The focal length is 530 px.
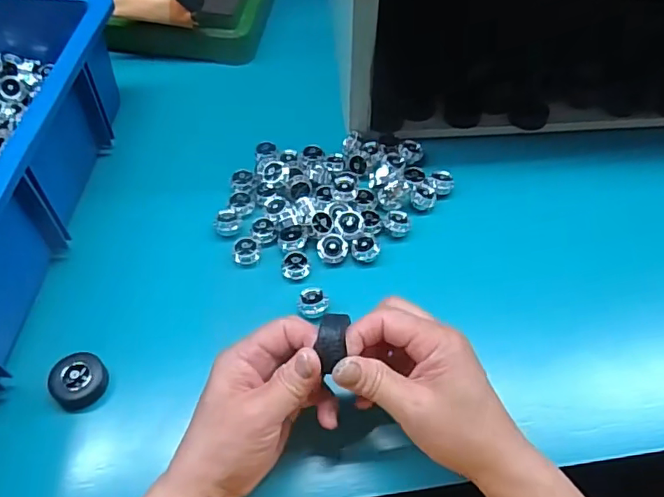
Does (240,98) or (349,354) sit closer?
(349,354)

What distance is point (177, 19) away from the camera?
60.3 cm

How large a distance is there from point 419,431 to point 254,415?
3.72 inches

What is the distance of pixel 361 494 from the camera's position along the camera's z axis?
0.353 m

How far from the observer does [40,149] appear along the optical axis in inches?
16.14

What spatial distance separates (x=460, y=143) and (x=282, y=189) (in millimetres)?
215

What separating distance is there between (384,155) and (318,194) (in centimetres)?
8.3

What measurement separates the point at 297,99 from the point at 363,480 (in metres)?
0.447

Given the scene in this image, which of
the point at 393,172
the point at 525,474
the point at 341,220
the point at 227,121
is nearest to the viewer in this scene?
the point at 525,474

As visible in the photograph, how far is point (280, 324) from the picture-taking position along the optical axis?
0.338m

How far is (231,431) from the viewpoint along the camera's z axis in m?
0.303

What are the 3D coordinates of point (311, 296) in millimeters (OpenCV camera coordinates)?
(-16, 38, 424)

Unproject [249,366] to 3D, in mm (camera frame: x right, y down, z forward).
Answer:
(-50, 72, 324)

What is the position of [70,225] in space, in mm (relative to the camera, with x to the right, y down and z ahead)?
(-234, -21, 475)

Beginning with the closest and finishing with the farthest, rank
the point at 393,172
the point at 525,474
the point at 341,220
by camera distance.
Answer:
the point at 525,474 → the point at 341,220 → the point at 393,172

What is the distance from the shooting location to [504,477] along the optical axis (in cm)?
29.6

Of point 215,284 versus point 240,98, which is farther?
point 240,98

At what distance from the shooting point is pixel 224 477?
300mm

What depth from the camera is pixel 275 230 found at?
0.465 metres

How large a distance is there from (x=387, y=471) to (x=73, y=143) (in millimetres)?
387

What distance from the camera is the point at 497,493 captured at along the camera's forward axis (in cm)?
30.1

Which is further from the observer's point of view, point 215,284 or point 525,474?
point 215,284

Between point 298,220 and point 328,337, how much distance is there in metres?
0.168
